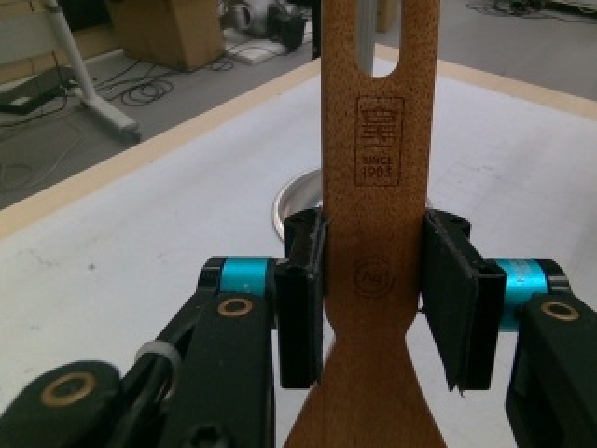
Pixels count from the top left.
Let me know the depth of the spatula @ (x=374, y=232). Roughly is fine. 97 millimeters
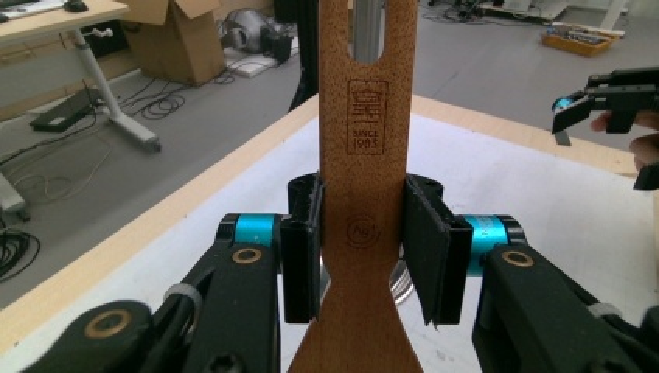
Let me know the depth of the spatula @ (x=362, y=193). Roughly is fine. 97 millimeters
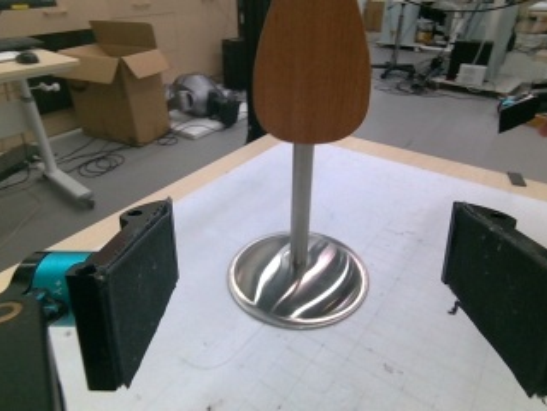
Let me know the depth of the spot at pixel (x=4, y=151). Roughly is fine. 2164 millimeters
